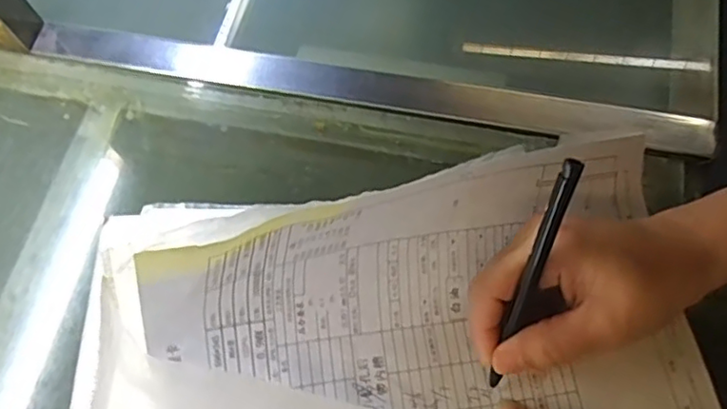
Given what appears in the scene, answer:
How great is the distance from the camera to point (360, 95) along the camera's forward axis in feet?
1.401

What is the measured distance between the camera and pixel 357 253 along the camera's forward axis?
327 millimetres

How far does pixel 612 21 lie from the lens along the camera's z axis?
483mm

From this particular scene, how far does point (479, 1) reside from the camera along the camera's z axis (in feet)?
1.680

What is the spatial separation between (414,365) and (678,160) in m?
0.219

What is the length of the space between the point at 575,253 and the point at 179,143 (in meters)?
0.275

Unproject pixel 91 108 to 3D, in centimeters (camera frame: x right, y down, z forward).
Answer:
(-19.7, -6.9, 44.1)

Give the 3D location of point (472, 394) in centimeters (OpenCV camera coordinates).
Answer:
(6.0, 10.4, 33.4)

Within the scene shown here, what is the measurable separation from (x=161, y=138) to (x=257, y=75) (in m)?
0.081

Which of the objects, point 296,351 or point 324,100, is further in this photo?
point 324,100

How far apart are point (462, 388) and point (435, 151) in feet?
0.516

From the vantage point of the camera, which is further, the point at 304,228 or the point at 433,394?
the point at 433,394

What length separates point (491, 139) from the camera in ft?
1.345

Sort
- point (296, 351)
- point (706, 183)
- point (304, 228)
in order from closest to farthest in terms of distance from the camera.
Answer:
point (304, 228)
point (296, 351)
point (706, 183)

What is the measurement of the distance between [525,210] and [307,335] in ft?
0.476

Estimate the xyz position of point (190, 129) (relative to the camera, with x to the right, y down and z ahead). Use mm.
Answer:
(-122, -53, 430)

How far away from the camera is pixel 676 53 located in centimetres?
44.2

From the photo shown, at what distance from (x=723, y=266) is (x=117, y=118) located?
39.3cm

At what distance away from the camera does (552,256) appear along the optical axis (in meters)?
0.292

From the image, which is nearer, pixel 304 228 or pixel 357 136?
pixel 304 228

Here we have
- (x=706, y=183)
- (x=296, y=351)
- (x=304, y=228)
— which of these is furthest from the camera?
(x=706, y=183)

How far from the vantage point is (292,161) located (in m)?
0.413

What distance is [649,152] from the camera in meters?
0.396
